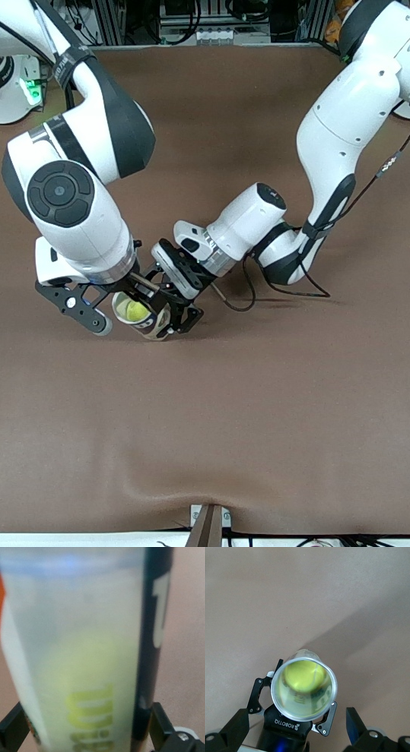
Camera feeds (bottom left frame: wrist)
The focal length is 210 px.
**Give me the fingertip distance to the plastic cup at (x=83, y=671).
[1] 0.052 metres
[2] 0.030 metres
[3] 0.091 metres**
3

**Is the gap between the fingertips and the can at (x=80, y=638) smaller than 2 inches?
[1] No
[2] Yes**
1

